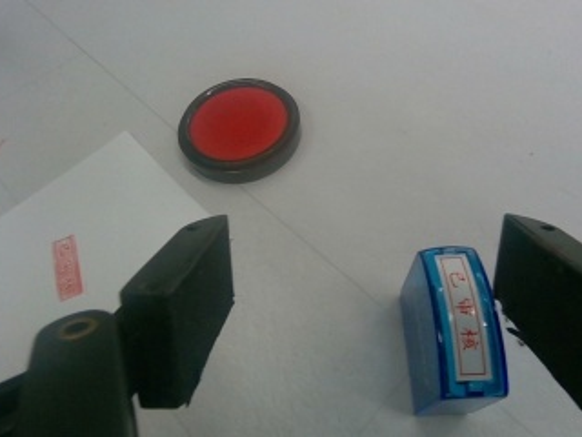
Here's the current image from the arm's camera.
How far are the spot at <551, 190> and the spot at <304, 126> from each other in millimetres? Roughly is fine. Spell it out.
one hundred thirty-eight millimetres
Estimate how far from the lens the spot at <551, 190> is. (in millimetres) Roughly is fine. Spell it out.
one hundred eighty-nine millimetres
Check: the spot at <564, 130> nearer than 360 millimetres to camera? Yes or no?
yes
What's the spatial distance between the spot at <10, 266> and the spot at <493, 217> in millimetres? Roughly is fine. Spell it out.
two hundred forty-seven millimetres
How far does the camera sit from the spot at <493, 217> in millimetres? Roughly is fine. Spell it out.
one hundred eighty-seven millimetres
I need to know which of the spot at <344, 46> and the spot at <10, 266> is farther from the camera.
the spot at <344, 46>
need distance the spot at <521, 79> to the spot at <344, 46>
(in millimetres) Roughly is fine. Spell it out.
one hundred fifteen millimetres
